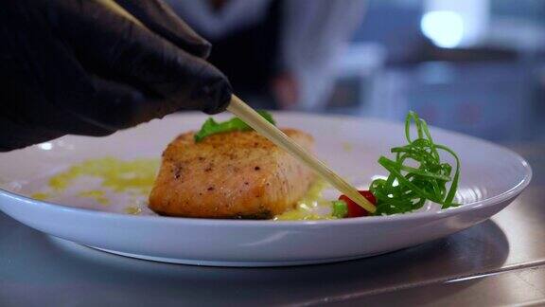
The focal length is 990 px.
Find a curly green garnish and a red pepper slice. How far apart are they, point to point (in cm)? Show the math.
Curly green garnish: pixel (415, 176), depth: about 51.9 cm
Red pepper slice: pixel (356, 207), depth: about 51.7 cm
Difference across the image: about 3.5 cm
Depth difference = 51.9 - 51.7 = 0.2 cm
Total distance = sqrt(difference across the image^2 + depth difference^2) = sqrt(3.5^2 + 0.2^2) = 3.5 cm
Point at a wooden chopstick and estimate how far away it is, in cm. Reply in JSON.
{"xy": [295, 150], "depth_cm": 48.1}
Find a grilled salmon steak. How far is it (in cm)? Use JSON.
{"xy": [229, 176], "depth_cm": 54.5}
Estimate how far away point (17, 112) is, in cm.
43.5
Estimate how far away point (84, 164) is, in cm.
63.4
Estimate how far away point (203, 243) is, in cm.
42.8
